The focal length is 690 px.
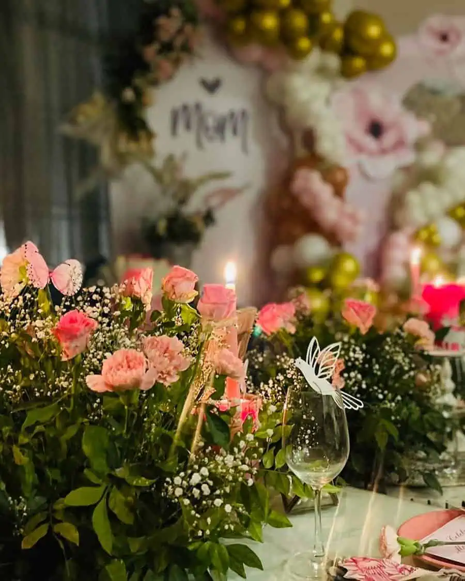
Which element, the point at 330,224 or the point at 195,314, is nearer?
the point at 195,314

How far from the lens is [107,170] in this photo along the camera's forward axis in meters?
2.67

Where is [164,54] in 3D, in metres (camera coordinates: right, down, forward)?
(-0.27, -0.92, 2.68)

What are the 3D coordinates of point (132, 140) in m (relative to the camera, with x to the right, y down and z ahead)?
(-0.40, -0.59, 2.71)

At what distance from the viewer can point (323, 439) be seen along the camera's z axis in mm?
784

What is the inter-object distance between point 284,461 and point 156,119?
2231 mm

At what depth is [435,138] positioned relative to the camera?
289 cm

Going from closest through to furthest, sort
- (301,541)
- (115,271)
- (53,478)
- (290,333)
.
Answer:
(53,478)
(301,541)
(290,333)
(115,271)

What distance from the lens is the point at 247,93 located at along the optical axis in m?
2.93

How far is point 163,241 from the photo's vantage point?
8.68 feet

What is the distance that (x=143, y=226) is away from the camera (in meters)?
2.68

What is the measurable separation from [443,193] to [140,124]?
3.99 ft

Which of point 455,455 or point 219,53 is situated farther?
point 219,53

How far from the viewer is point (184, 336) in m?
0.80

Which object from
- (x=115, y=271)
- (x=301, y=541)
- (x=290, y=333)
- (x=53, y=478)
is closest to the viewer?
(x=53, y=478)

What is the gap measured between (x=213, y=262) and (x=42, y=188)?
0.76 metres

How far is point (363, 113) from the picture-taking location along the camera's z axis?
2.89 m

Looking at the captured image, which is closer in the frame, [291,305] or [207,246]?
[291,305]

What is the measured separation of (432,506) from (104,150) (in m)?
2.04

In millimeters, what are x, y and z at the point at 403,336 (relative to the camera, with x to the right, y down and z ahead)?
(300, 82, 1208)

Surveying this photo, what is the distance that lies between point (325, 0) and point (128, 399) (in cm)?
233

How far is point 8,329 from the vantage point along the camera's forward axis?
795 millimetres

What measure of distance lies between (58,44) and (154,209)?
711 mm
